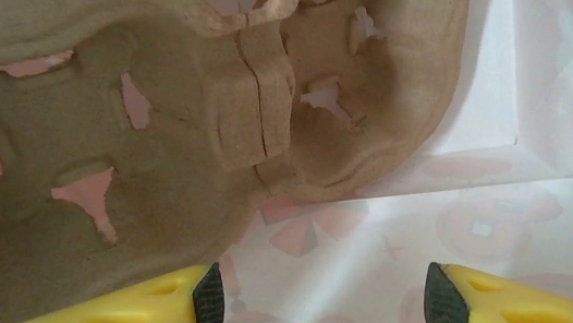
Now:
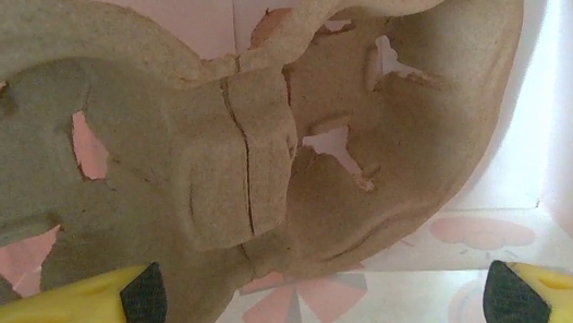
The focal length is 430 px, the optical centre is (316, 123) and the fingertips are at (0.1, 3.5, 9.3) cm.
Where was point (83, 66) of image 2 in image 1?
[127, 35]
